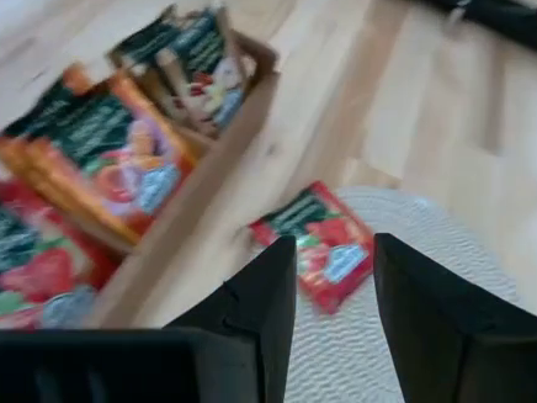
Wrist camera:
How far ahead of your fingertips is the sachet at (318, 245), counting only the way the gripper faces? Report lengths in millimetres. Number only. 128
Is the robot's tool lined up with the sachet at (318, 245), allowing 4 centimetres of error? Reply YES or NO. NO
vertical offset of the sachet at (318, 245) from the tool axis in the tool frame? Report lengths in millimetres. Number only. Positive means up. -67
